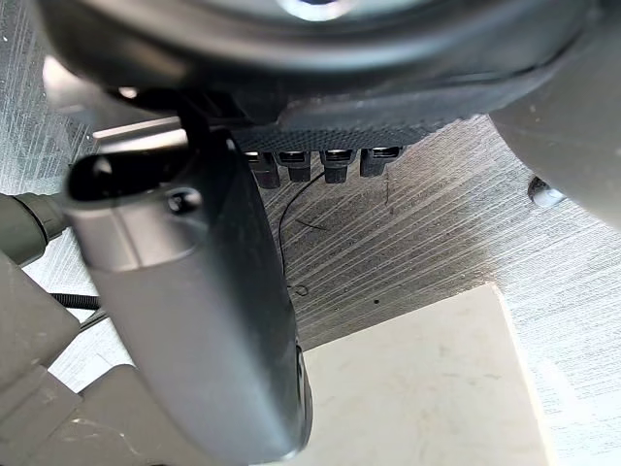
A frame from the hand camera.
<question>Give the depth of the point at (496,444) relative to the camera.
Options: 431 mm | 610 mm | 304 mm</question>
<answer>431 mm</answer>
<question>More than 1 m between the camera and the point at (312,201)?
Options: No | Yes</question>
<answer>No</answer>
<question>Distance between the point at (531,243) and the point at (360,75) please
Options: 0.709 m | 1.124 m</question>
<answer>0.709 m</answer>
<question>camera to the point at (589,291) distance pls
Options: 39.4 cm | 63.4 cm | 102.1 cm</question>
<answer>63.4 cm</answer>
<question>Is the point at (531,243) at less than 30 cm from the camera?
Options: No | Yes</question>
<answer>No</answer>
